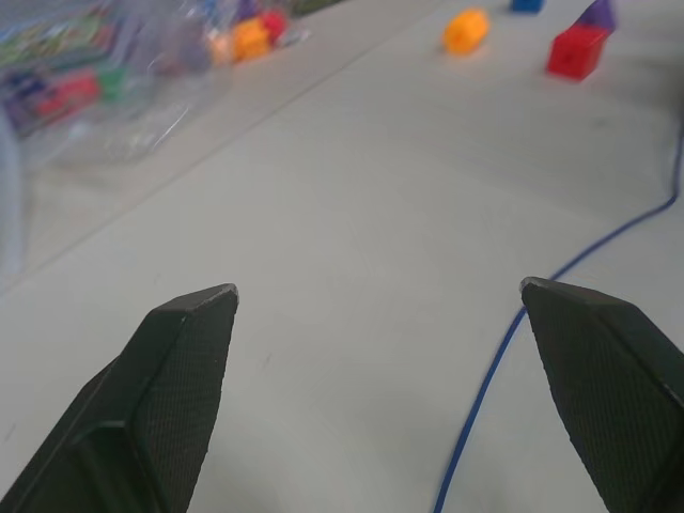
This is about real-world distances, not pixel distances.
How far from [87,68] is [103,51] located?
0.026 metres

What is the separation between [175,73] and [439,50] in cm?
25.0

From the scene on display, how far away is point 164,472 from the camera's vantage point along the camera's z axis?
0.062 metres

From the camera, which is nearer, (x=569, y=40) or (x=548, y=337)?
(x=548, y=337)

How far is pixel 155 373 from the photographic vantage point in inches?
2.41

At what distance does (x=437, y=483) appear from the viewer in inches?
5.70

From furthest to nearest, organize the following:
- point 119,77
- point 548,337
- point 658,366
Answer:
1. point 119,77
2. point 548,337
3. point 658,366

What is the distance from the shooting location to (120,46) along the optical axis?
1.276ft

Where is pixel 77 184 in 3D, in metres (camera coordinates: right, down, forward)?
(-0.210, -0.056, 0.330)

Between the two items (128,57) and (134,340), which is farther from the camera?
(128,57)

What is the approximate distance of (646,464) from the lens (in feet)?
0.200

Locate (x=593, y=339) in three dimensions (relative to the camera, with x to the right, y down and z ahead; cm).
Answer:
(4.3, 1.5, 7.2)

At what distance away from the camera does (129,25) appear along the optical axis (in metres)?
0.405

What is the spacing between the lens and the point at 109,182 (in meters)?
0.328

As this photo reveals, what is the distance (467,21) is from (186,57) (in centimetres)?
26.6

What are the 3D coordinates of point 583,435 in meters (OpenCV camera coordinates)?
(0.044, 0.033, 0.076)

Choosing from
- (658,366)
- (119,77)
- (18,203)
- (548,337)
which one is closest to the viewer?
(658,366)

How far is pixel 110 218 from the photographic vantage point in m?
0.298

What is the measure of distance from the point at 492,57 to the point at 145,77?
310mm

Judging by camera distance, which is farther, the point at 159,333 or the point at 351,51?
the point at 351,51

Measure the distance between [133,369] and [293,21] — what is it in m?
0.537

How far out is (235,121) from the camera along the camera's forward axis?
36.5 centimetres
